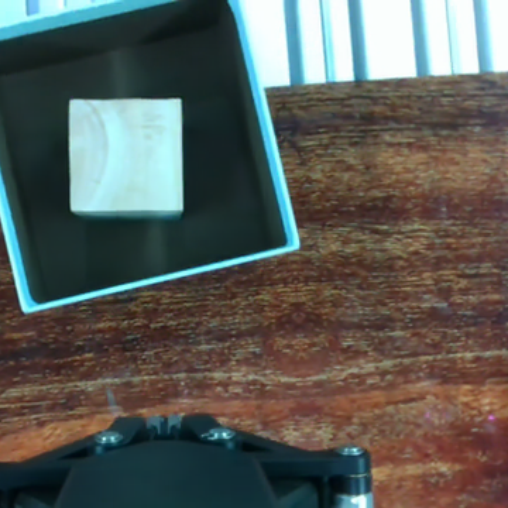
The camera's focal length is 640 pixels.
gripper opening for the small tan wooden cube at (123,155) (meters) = 0.06
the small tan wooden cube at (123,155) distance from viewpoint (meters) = 0.34
